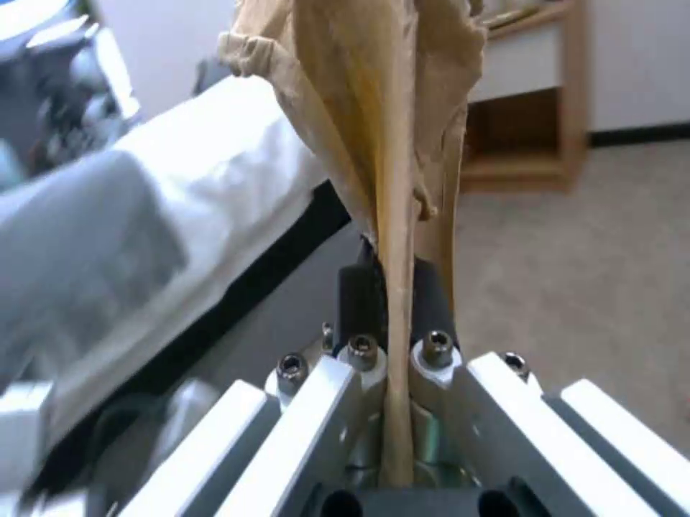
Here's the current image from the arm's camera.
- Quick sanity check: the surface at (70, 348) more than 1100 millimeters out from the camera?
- Nope
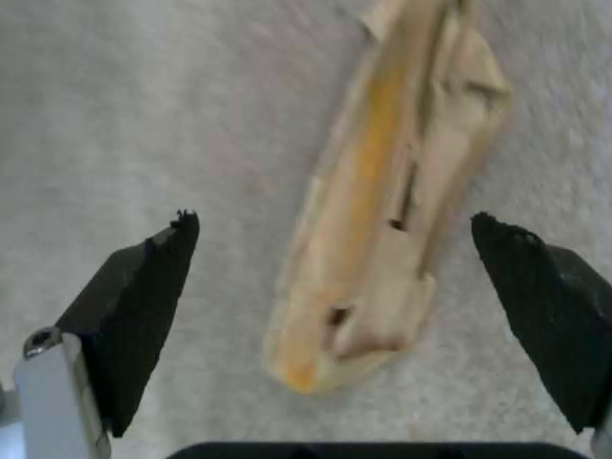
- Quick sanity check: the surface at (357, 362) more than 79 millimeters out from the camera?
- Yep
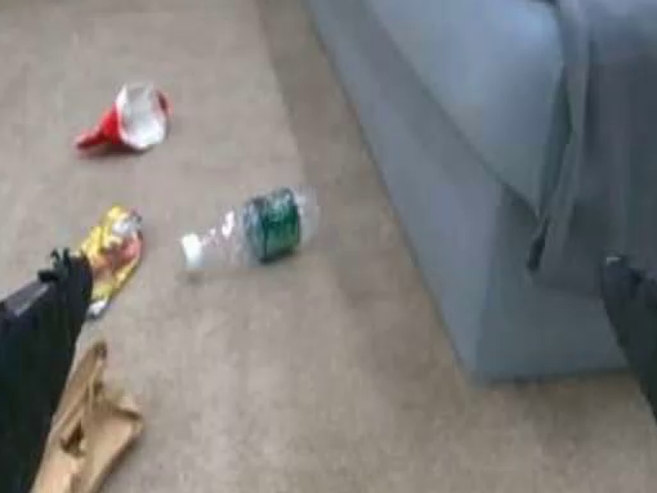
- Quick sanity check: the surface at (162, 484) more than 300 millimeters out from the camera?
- Yep
